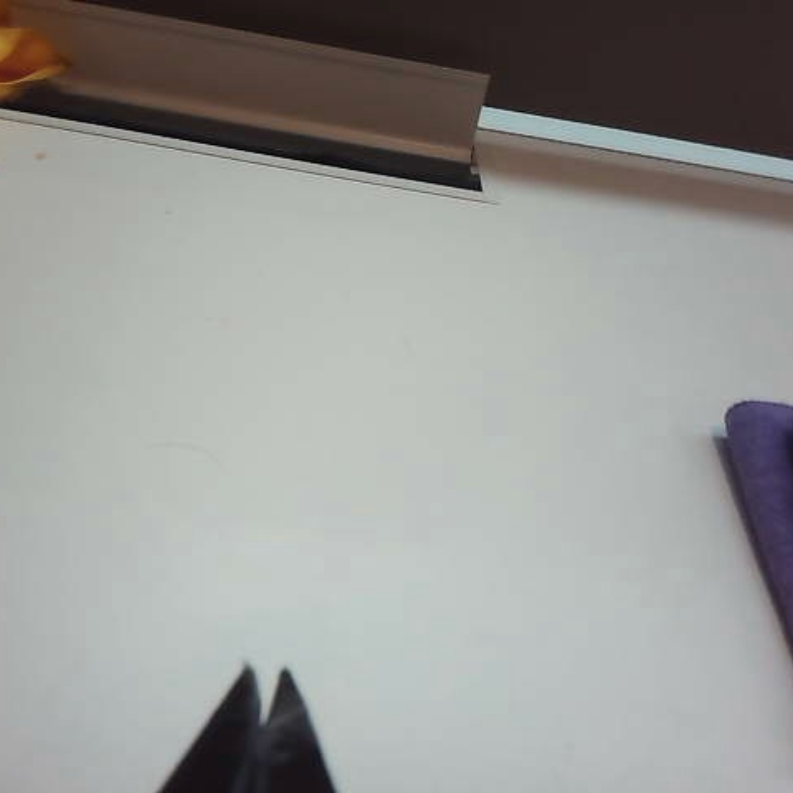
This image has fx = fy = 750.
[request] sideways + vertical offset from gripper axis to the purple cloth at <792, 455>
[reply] It's 19.2 cm right and 9.0 cm down.
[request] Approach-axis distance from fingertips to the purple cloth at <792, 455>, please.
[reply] 19.5 cm in the pointing direction.
